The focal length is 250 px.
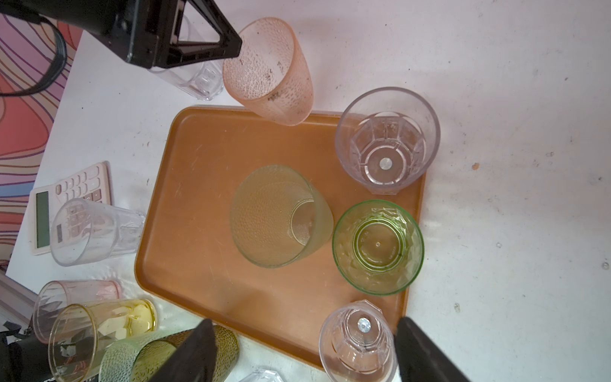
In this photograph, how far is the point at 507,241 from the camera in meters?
0.249

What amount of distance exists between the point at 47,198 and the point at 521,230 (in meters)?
0.710

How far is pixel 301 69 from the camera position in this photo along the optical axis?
0.227 metres

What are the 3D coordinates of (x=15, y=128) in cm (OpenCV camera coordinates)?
(-63.1, -12.9, 53.5)

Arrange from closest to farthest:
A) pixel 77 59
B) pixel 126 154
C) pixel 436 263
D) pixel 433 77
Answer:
pixel 436 263 → pixel 433 77 → pixel 126 154 → pixel 77 59

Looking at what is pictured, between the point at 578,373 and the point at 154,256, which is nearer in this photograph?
the point at 578,373

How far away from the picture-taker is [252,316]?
1.038ft

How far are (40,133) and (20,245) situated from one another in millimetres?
239

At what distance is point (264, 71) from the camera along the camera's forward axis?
0.251 metres

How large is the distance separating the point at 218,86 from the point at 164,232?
228 millimetres

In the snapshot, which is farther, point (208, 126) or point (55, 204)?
point (55, 204)

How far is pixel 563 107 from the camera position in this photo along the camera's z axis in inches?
9.93

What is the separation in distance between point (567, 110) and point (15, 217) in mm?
963

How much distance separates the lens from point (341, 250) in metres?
0.237

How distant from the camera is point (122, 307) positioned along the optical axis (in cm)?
33.6

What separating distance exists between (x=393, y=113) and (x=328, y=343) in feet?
0.687

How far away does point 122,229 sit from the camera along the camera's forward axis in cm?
36.5

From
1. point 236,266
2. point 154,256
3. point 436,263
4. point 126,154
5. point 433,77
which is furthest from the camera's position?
point 126,154

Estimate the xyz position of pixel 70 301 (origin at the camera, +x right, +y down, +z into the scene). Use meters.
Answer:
(-0.313, 0.138, 0.331)

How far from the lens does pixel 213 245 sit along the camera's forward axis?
1.155 ft

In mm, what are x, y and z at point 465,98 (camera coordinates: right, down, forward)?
(177, -96, 282)

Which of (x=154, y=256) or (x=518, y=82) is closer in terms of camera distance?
(x=518, y=82)

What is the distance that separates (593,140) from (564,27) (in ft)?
0.379
